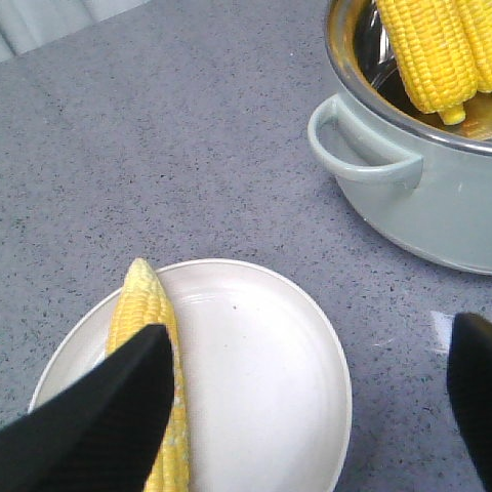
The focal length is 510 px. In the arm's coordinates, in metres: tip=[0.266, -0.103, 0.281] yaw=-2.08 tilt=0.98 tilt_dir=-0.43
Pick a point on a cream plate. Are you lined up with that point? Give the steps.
Cream plate: at (268, 374)
Going straight down, the gripper lands at: (341, 470)
Offset right in the picture ≈ -0.046 m
Offset up in the picture ≈ 0.059 m
Picture right, in the arm's axes = (cos(yaw), sin(yaw)) = (cos(-2.08), sin(-2.08)) = (-0.487, -0.873)
Picture up, in the arm's axes = (-sin(yaw), cos(yaw)) = (0.873, -0.487)
Move = offset right × picture right + offset up × picture up = -0.046 × (-0.487, -0.873) + 0.059 × (0.873, -0.487) = (0.074, 0.011) m
Target = tip + move = (0.266, -0.103) + (0.074, 0.011) = (0.340, -0.092) m
Distance to move = √(0.074² + 0.011²) = 0.075 m
Lined up (within 0.02 m)? 0.075 ≥ 0.02, so no
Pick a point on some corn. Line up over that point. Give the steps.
Corn: at (425, 31)
Going straight down, the gripper lands at: (341, 470)
Offset right in the picture ≈ 0.066 m
Offset up in the picture ≈ 0.242 m
Picture right, in the arm's axes = (cos(yaw), sin(yaw)) = (cos(-2.08), sin(-2.08)) = (-0.487, -0.873)
Picture up, in the arm's axes = (-sin(yaw), cos(yaw)) = (0.873, -0.487)
Move = offset right × picture right + offset up × picture up = 0.066 × (-0.487, -0.873) + 0.242 × (0.873, -0.487) = (0.179, -0.175) m
Target = tip + move = (0.266, -0.103) + (0.179, -0.175) = (0.445, -0.278) m
Distance to move = √(0.179² + (-0.175)²) = 0.250 m
Lined up before the move (within 0.02 m)? 0.250 ≥ 0.02, so no
